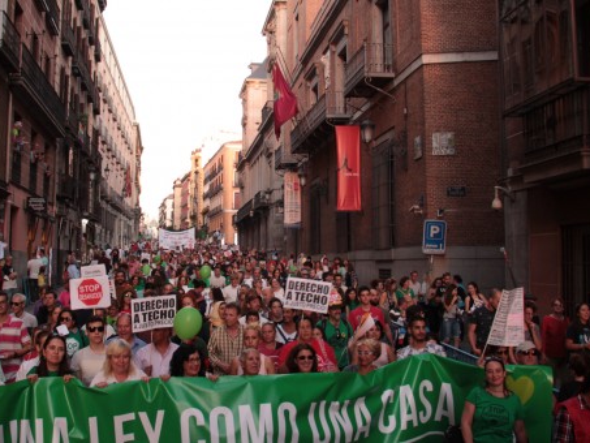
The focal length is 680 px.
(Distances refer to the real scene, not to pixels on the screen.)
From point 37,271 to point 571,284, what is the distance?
15.5 meters

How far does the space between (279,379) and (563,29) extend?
31.8 ft

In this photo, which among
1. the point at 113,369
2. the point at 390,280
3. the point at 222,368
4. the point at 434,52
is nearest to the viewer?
the point at 113,369

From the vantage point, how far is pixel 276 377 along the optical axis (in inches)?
239

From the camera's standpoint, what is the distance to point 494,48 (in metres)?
19.5

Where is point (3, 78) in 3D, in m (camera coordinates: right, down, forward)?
(-8.45, -4.14, 19.32)

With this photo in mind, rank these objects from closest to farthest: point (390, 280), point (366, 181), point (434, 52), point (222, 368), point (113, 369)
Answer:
point (113, 369) → point (222, 368) → point (390, 280) → point (434, 52) → point (366, 181)

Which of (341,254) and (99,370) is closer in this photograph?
(99,370)

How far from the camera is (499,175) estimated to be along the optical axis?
1944 cm

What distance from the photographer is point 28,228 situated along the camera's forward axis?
78.0 feet

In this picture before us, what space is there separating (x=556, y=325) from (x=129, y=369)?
21.6 ft

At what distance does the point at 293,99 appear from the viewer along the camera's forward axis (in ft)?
104

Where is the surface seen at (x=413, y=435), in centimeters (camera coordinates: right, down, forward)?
(105, 191, 620)

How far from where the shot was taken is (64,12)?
3030 centimetres

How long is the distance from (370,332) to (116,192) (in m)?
56.4

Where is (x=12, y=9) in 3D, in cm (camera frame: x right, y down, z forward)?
(-854, -641, 2018)

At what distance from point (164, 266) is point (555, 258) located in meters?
15.0

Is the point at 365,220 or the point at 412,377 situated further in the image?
the point at 365,220

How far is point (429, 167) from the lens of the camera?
19457mm

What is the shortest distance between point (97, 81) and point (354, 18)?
24452 mm

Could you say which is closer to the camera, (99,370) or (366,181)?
(99,370)

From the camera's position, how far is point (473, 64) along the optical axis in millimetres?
19578

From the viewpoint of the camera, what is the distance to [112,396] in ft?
18.7
